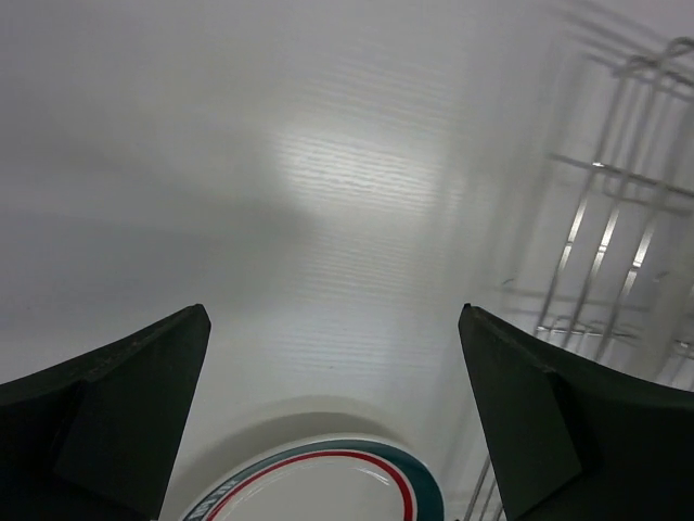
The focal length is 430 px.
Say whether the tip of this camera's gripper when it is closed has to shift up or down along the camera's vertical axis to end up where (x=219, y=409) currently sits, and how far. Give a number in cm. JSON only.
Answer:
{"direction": "down", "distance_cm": 6.9}

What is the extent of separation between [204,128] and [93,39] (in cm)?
5.5

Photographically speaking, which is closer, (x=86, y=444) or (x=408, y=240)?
(x=86, y=444)

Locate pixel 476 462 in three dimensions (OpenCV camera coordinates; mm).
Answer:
(99, 158, 332)

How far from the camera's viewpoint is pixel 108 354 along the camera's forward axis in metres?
0.097

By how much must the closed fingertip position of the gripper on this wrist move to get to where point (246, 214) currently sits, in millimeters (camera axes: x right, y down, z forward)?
(-46, -42, 67)

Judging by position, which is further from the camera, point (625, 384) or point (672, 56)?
point (672, 56)

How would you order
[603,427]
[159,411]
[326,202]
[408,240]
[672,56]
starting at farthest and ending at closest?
[672,56]
[408,240]
[326,202]
[159,411]
[603,427]

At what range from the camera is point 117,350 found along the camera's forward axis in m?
0.100

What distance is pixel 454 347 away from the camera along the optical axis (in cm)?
28.9

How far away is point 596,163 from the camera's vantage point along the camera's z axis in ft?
0.917

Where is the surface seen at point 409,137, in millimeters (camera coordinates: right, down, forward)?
(32, -67, 231)

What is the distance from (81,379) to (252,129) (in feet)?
0.492

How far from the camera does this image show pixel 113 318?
0.703ft

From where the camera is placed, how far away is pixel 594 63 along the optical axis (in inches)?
10.10

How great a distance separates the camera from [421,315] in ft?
0.888

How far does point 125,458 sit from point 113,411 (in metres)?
0.013

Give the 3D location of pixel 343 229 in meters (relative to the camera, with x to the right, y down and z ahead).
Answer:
(-0.004, -0.017, 0.235)

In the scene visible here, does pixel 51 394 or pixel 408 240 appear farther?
pixel 408 240

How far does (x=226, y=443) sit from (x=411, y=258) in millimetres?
158

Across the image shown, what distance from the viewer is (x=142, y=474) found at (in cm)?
10.1

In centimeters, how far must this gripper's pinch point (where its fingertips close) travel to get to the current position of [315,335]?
10.8

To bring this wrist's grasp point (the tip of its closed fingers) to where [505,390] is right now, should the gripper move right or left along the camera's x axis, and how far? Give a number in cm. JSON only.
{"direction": "right", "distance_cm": 4.5}

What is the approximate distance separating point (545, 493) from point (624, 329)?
0.311 m

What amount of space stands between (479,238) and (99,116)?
21.2cm

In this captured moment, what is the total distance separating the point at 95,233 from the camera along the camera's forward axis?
201 mm

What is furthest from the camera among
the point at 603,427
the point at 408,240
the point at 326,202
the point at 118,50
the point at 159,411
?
the point at 408,240
